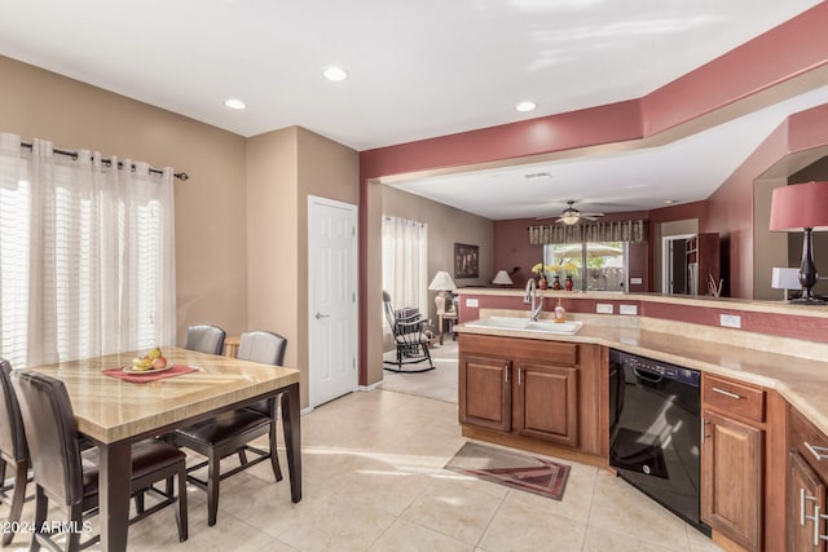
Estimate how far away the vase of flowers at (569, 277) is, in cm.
333.4
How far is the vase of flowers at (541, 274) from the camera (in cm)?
338.1
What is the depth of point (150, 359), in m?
2.19
